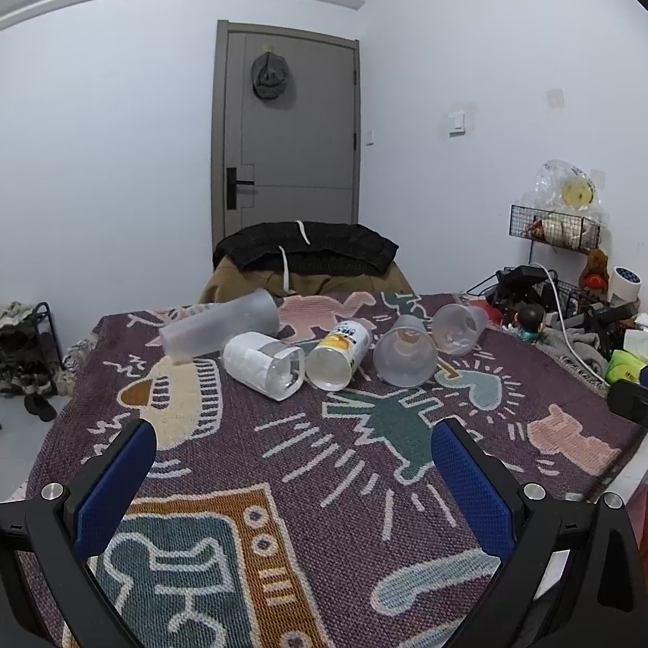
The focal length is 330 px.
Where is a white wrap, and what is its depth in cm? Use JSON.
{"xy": [264, 365], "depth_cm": 38.5}
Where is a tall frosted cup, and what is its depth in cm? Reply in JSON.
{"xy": [219, 329], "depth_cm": 50.8}
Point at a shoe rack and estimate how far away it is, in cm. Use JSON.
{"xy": [9, 348], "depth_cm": 135.6}
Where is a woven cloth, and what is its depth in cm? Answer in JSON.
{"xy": [288, 487], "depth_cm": 27.6}
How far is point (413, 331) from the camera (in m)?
0.409
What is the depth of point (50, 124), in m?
1.179
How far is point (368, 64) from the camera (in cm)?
149.2
